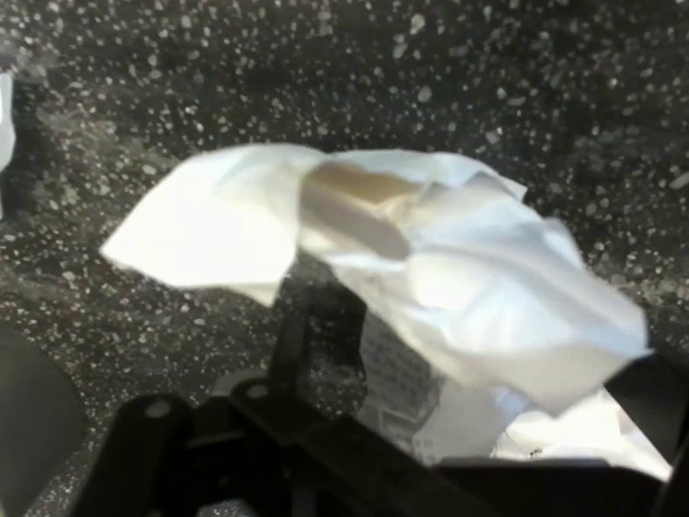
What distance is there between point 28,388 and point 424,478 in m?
0.182

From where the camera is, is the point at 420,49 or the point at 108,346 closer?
the point at 420,49

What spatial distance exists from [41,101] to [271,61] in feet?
0.238

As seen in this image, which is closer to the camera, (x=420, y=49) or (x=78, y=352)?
(x=420, y=49)

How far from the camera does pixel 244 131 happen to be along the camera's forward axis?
157mm

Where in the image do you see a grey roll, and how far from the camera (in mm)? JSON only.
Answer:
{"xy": [18, 407], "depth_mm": 205}

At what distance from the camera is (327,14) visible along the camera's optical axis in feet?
0.451

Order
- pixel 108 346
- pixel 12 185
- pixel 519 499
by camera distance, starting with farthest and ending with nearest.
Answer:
pixel 108 346 → pixel 12 185 → pixel 519 499

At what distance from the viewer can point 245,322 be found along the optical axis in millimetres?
191

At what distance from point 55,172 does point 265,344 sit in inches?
3.43

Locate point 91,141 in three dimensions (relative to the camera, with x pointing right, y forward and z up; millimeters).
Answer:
(-76, 168, 35)

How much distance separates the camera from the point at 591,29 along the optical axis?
128mm

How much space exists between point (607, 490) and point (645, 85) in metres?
0.094

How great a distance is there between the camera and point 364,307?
0.178m

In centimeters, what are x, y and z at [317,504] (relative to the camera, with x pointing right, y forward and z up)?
(-0.5, 9.6, -4.2)

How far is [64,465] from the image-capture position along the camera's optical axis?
0.831ft

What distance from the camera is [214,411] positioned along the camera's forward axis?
0.115 metres

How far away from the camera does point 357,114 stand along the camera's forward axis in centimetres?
14.8
